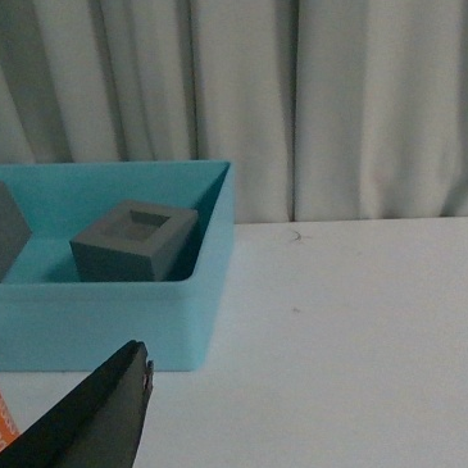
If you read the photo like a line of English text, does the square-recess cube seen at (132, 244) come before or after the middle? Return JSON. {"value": "before"}
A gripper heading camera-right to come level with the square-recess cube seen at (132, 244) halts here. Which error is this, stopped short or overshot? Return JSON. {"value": "overshot"}
